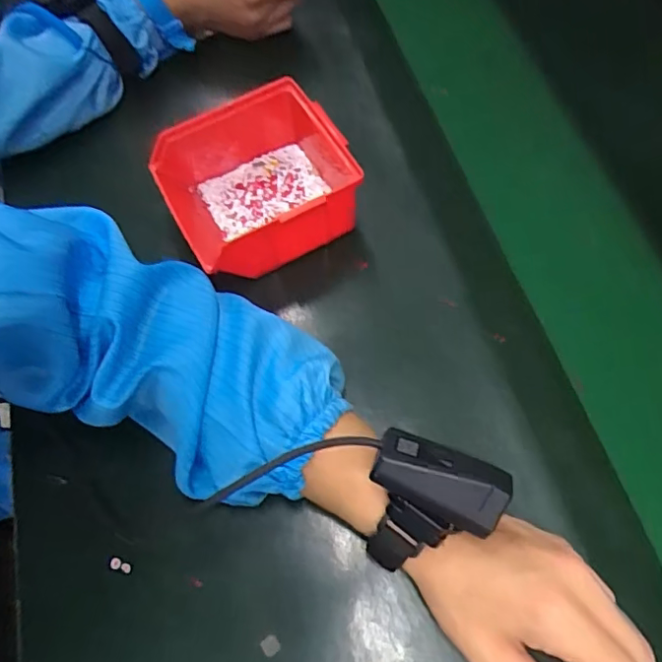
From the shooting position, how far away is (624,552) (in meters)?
0.345

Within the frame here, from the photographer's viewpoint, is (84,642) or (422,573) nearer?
(422,573)

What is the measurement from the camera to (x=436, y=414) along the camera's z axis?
395 mm

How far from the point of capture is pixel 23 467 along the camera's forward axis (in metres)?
0.382

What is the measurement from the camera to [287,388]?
0.328m

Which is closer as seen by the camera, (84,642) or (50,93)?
(84,642)

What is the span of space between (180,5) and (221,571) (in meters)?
0.529

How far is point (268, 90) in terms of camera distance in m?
0.437

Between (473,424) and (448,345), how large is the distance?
2.41 inches

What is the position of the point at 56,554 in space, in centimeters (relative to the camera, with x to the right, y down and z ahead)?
(-18.0, 14.6, 36.0)

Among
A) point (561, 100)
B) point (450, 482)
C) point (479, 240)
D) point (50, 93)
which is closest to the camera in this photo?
point (450, 482)

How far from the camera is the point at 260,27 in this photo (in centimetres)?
52.5

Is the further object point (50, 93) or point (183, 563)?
point (50, 93)

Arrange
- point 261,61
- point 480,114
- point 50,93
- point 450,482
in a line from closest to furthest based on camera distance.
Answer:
point 450,482, point 50,93, point 261,61, point 480,114

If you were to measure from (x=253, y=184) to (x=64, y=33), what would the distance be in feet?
0.721

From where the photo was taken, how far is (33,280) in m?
0.284

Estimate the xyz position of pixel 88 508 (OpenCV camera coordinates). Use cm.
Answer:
(-16.3, 11.9, 36.9)

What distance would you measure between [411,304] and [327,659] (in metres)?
0.245

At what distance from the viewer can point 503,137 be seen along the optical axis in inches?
44.91

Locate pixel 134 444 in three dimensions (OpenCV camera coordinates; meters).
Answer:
(-0.136, 0.079, 0.380)

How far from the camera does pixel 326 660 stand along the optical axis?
0.326 meters

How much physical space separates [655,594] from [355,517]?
18.8 cm

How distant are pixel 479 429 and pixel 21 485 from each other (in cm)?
32.0
